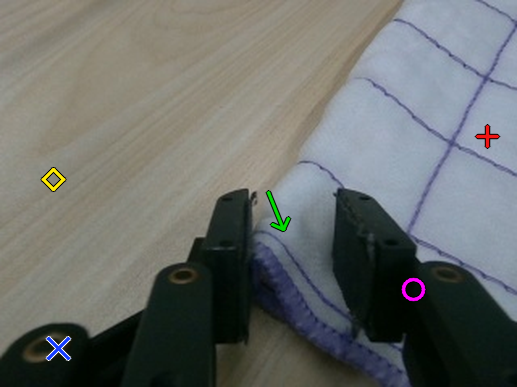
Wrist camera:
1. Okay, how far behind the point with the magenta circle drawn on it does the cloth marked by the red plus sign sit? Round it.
Approximately 0.07 meters.
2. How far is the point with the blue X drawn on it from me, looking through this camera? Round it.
Close to 0.05 meters.
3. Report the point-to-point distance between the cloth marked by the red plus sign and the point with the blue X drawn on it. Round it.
approx 0.16 meters
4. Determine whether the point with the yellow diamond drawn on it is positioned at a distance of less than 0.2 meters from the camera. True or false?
True
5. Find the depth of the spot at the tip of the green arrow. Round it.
Maybe 0.09 meters.
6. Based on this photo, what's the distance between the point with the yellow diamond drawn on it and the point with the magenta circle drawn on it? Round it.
I'd say 0.11 meters.
